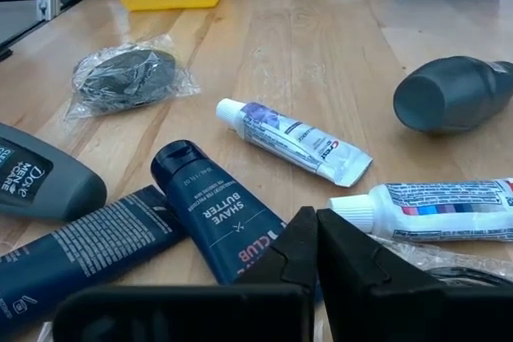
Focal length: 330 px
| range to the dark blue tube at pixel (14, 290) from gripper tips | 12 cm |
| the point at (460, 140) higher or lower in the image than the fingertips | higher |
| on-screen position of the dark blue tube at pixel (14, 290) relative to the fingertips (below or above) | below |
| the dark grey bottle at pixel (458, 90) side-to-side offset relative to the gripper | right 9 cm |
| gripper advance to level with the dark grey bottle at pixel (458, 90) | 8 cm |
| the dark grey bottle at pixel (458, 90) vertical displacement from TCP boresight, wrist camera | up 3 cm |
